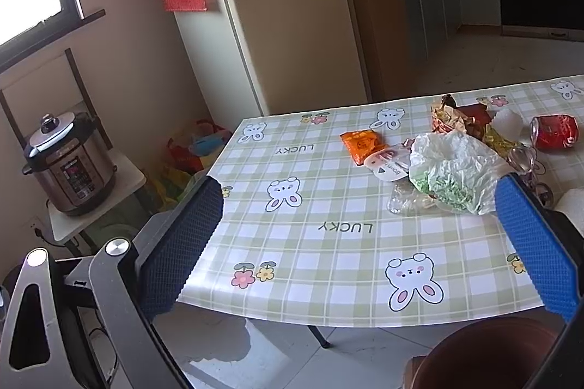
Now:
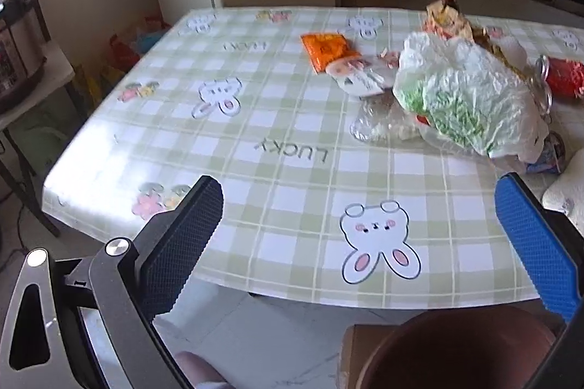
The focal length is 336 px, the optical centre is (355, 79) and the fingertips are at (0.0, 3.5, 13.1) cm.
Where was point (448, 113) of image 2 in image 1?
[446, 191]
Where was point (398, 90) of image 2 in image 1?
[412, 178]
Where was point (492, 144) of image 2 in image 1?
[479, 206]
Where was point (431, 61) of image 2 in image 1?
[431, 158]
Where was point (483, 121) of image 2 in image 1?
[470, 192]
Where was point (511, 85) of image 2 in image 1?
[489, 162]
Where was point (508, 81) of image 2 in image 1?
[487, 160]
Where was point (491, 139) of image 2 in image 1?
[478, 203]
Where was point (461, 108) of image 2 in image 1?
[454, 186]
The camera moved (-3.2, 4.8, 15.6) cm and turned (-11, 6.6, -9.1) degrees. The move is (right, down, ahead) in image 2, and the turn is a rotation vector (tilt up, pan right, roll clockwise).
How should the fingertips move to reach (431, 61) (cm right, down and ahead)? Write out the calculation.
Same point in image 1: (431, 158)
Lens distortion: small
Without the rotation = (431, 158) rotated by (11, -6.6, 9.1) degrees = (382, 99)
Disparity in x = 382 - 431 = -49 px
Pixels from centre = 382 - 355 = 27 px
Depth = (focal length * move right - pixels from centre * move ahead) / disparity = (336 * (-3.2) - 27 * 15.6) / (-49) = (-1075.2 - 421.2) / (-49) = -1496.4 / (-49) = 30.5 cm
Right of the camera ≈ 7.1 cm
Down from the camera ≈ -1.7 cm
Offset = (right, down, depth) - fingertips = (7.1, -1.7, 30.5) - (0.0, 3.5, 13.1) = (7.1, -5.2, 17.4) cm
Would the fingertips close on that exact spot? no
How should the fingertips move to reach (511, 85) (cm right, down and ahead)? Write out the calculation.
Same point in image 1: (489, 162)
Lens distortion: large, but it has little effect on this depth
Without the rotation = (489, 162) rotated by (11, -6.6, 9.1) degrees = (434, 110)
Disparity in x = 434 - 511 = -77 px
Pixels from centre = 434 - 355 = 79 px
Depth = (focal length * move right - pixels from centre * move ahead) / disparity = (336 * (-3.2) - 79 * 15.6) / (-77) = (-1075.2 - 1232.4) / (-77) = -2307.6 / (-77) = 30.0 cm
Right of the camera ≈ 15.1 cm
Down from the camera ≈ 0.5 cm
Offset = (right, down, depth) - fingertips = (15.1, 0.5, 30.0) - (0.0, 3.5, 13.1) = (15.1, -3.0, 16.9) cm
Would the fingertips close on that exact spot? no
